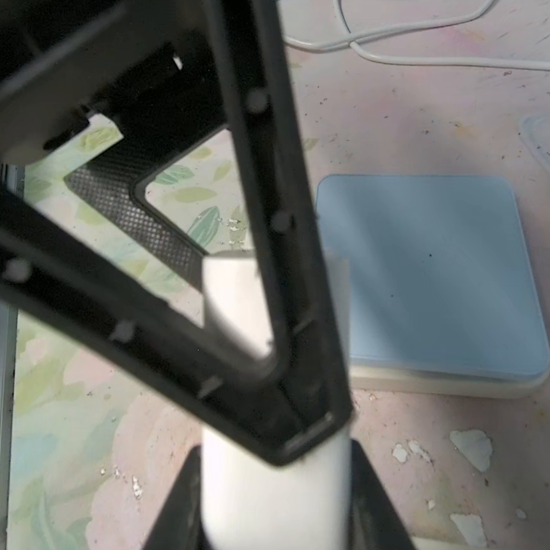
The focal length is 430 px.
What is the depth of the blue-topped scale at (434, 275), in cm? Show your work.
True size ≈ 12.8 cm
Edge pixels: (411, 175), (457, 395)
Apparent size = √((457 - 411)² + (395 - 175)²) = 225 px
Distance from the camera = focal length × true size / apparent size = 430 × 12.8 / 225 = 24.5 cm
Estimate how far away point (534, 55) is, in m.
0.402
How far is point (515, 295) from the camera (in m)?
0.235
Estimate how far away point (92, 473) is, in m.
0.244
